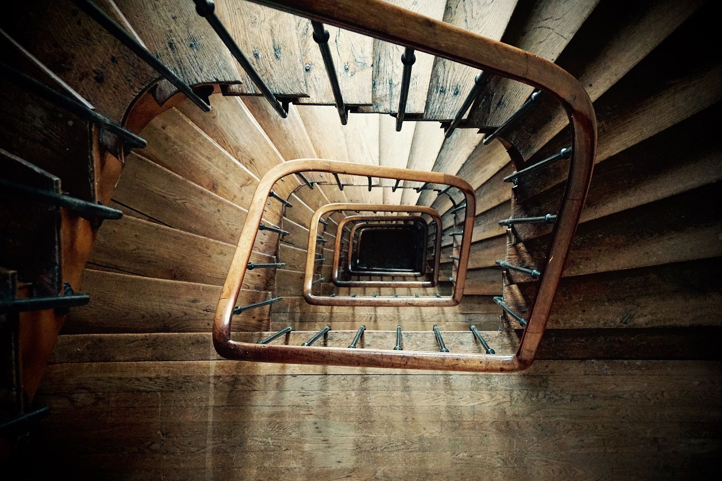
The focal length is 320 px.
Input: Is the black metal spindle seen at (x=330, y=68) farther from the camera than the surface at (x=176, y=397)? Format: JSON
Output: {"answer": false}
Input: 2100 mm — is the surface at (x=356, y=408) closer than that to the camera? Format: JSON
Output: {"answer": true}
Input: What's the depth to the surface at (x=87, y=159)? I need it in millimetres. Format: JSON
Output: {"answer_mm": 923}
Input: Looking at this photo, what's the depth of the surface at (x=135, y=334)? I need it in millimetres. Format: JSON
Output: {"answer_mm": 1428}
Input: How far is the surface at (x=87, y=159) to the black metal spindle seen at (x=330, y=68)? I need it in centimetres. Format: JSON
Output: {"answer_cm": 76.4}
